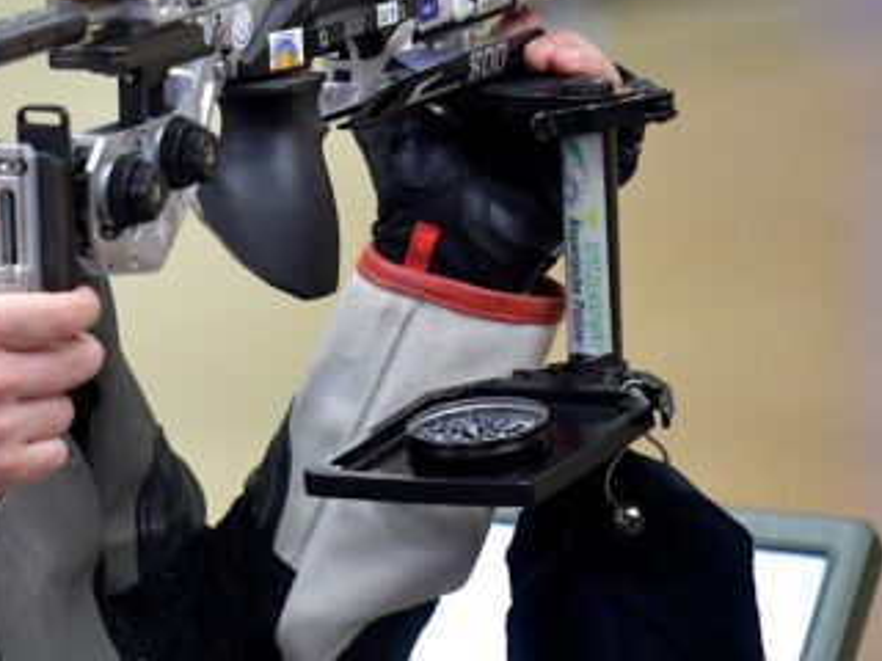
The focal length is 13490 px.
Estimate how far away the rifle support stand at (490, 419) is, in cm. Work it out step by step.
Opposite edges: (490, 82), (490, 508)
Physical size ≈ 19.1 cm
Size in the image = 508 − 82 = 426 px
Depth = focal length × physical size / size in the image = 13490 × 19.1 / 426 = 604.8 cm
